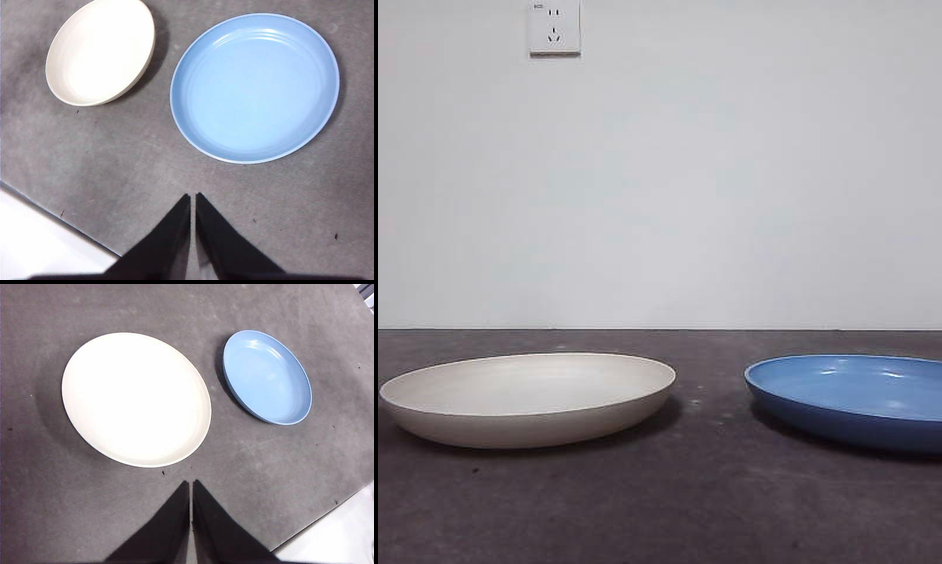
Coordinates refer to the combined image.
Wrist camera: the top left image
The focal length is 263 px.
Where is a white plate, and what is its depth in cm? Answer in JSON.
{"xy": [100, 51], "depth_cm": 44.4}
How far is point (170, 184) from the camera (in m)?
0.340
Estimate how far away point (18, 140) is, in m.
0.446
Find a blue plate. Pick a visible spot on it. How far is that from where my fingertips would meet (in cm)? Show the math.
Where the fingertips would meet: pixel (194, 202), depth ≈ 12.3 cm
Blue plate: pixel (255, 87), depth ≈ 33.8 cm
Forward = object depth - fingertip depth = 33.8 - 12.3 = 21.5 cm
Right of the fingertips ≈ 8.1 cm
Down from the fingertips ≈ -9.6 cm
Straight-line distance = √(forward² + right² + down²) = √(21.5² + 8.1² + (-9.6)²) = 24.9 cm
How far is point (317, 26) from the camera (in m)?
0.343
